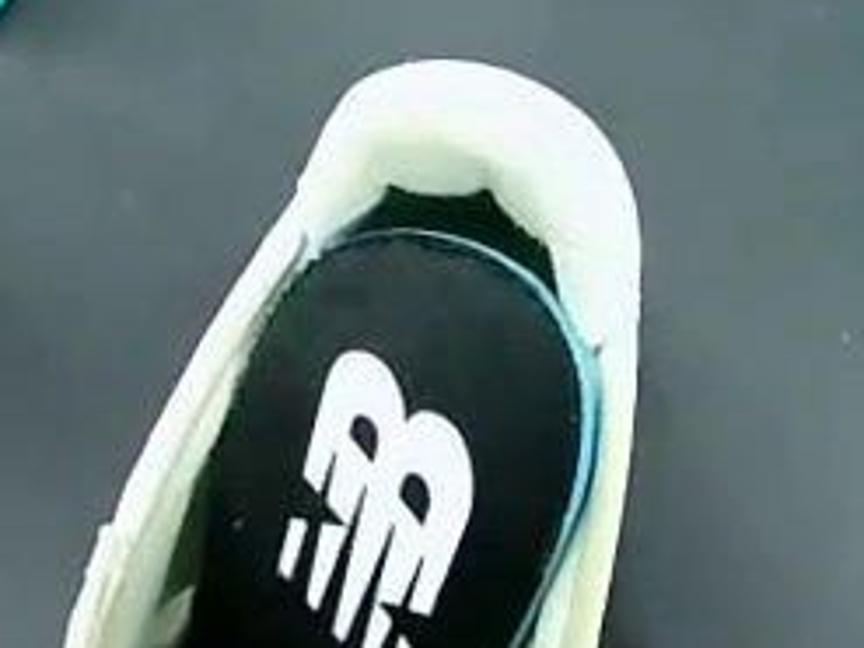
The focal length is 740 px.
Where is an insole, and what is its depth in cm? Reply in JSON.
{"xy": [400, 457], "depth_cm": 10.8}
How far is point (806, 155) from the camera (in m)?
0.195
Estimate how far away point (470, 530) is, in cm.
10.5
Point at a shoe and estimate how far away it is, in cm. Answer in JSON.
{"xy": [414, 359], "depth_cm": 10.5}
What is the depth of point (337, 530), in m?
0.112
